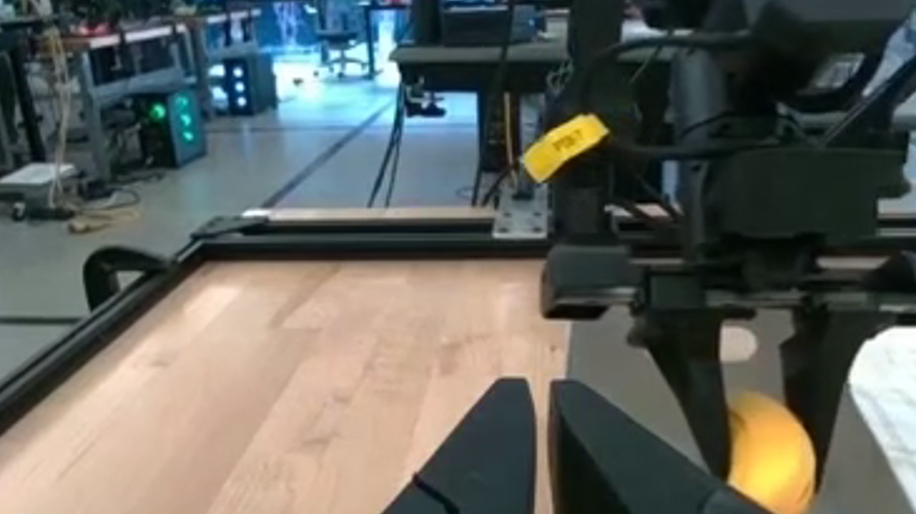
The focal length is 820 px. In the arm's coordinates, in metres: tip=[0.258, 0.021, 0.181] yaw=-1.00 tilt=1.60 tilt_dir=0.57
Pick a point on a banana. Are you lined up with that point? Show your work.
Banana: at (774, 452)
Where the gripper would land if lowered straight down: below the picture
Gap right in the picture ≈ 0.103 m
Gap up in the picture ≈ 0.184 m
Picture right, in the arm's axes = (cos(yaw), sin(yaw)) = (cos(-1.00), sin(-1.00)) = (0.540, -0.841)
Picture up, in the arm's axes = (-sin(yaw), cos(yaw)) = (0.841, 0.540)
Move = gap right * picture right + gap up * picture up = 0.103 * (0.540, -0.841) + 0.184 * (0.841, 0.540) = (0.210, 0.013) m
Target = tip + move = (0.258, 0.021) + (0.210, 0.013) = (0.468, 0.034) m
Distance to move = sqrt(0.210^2 + 0.013^2) = 0.210 m
Lined up (within 0.02 m)? 0.210 >= 0.02, so no
